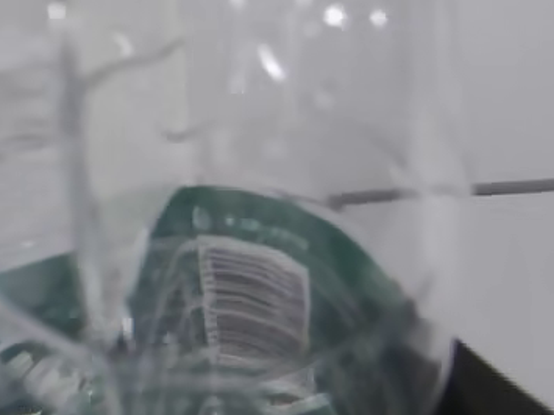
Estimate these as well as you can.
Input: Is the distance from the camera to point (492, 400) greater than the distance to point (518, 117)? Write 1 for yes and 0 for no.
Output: 0
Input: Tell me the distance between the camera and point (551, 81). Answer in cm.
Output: 31.3
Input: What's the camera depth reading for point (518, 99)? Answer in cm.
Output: 31.6
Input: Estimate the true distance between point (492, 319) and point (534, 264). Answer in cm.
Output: 2.9
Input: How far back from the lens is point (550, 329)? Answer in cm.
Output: 33.2
